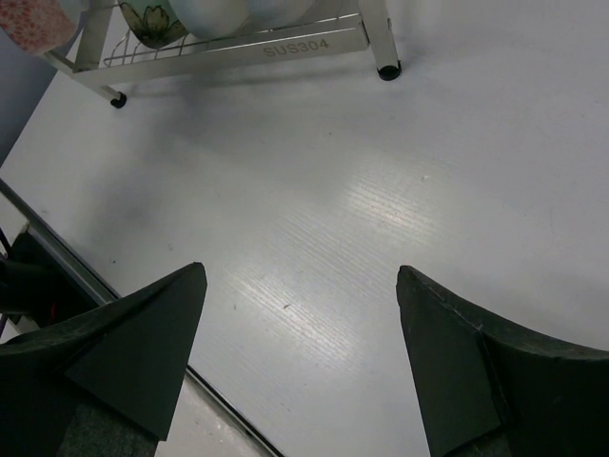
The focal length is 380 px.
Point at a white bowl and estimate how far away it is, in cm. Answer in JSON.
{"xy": [210, 19], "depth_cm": 35.9}
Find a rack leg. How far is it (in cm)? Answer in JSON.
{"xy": [390, 69], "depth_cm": 36.9}
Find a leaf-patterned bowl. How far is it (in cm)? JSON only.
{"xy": [150, 19], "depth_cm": 38.0}
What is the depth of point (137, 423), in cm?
9.5
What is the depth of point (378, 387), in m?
0.316
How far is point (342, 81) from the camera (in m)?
0.396
